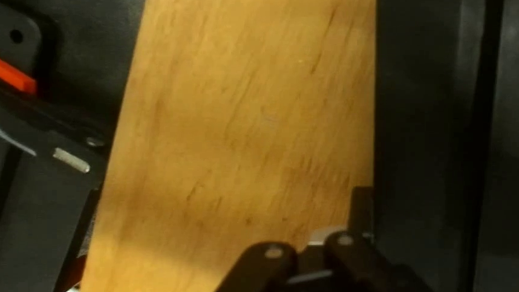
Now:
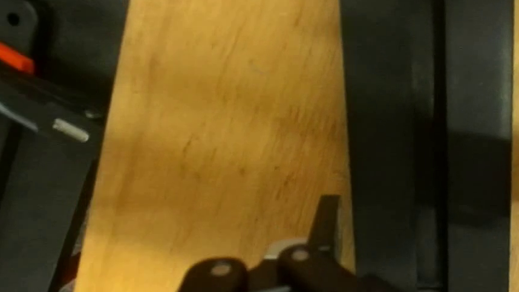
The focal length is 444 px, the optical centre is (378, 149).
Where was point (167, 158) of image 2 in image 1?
[170, 204]
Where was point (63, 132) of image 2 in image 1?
[63, 161]
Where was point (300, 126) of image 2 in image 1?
[312, 178]
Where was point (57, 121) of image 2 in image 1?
[57, 151]
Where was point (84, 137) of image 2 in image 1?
[85, 168]
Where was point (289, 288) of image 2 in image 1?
on the gripper
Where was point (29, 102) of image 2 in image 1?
[29, 129]
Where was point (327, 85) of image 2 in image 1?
[342, 137]
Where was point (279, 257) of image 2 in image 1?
on the gripper
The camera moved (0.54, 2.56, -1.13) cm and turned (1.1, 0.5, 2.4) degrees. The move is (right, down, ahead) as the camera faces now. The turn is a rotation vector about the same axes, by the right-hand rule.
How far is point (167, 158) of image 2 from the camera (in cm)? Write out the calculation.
In image 1: (170, 204)
Lens distortion: small
With the camera's turn undone = (170, 204) rotated by (-1.1, -0.5, -2.4) degrees = (167, 222)
Shift in y = 222 − 158 = 64 px
Pixels from centre = 222 − 149 = 73 px
Depth = (focal length × move down − pixels from centre × move ahead) / shift = (444 × 2.56 − 73 × (-1.13)) / 64 = (1136.64 − (-82.49)) / 64 = 1219.13 / 64 = 19.0 cm
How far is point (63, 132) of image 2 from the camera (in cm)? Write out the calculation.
In image 1: (63, 161)
Lens distortion: small
With the camera's turn undone = (63, 161) rotated by (-1.1, -0.5, -2.4) degrees = (58, 183)
Shift in y = 183 − 132 = 51 px
Pixels from centre = 183 − 149 = 34 px
Depth = (focal length × move down − pixels from centre × move ahead) / shift = (444 × 2.56 − 34 × (-1.13)) / 51 = (1136.64 − (-38.42)) / 51 = 1175.06 / 51 = 23.0 cm
